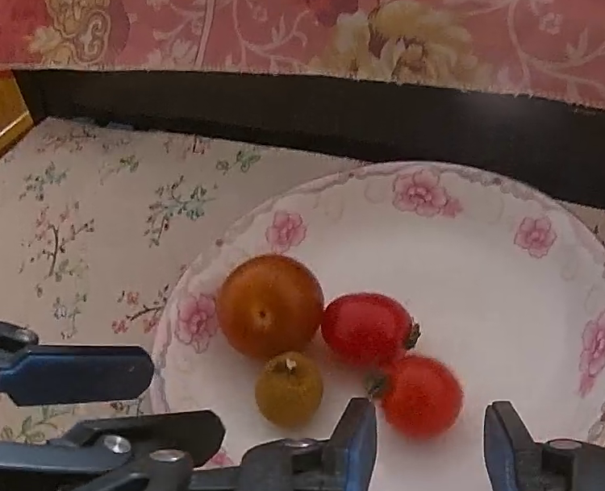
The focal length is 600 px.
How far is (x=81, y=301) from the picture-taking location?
310mm

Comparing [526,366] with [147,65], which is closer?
[526,366]

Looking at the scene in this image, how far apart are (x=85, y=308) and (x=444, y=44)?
22.5cm

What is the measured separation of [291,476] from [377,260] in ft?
0.605

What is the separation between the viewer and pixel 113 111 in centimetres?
43.4

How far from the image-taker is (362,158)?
0.339 metres

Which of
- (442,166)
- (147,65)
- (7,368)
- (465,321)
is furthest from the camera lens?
(147,65)

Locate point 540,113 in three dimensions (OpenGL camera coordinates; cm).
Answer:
(10.9, 6.3, -26.1)

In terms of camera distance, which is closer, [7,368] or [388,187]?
[7,368]

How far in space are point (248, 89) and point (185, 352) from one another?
0.179 m

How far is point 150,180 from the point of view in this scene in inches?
14.76

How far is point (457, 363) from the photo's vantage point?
0.731ft

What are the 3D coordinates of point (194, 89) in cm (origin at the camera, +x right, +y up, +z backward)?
(-7.2, 9.9, -37.6)

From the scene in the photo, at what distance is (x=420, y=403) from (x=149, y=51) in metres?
0.292

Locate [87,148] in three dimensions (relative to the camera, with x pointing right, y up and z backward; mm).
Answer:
(-161, 71, -422)

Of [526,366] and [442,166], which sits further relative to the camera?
[442,166]

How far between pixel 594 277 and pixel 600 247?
1.2cm

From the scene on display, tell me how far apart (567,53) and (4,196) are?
14.91 inches

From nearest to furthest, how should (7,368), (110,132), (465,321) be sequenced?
1. (7,368)
2. (465,321)
3. (110,132)

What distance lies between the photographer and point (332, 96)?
1.057 feet

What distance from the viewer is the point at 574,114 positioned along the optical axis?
25.2 centimetres

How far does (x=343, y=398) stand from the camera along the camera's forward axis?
0.222 m

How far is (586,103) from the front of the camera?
0.802ft
